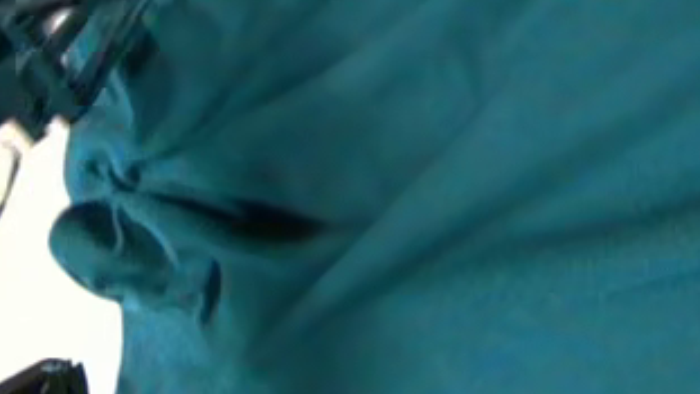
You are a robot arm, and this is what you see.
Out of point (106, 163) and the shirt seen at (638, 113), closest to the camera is the shirt seen at (638, 113).
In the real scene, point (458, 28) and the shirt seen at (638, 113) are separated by 9.4 cm, point to point.
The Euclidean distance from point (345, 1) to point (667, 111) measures 17.7 cm.
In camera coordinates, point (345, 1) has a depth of 37.9 cm.
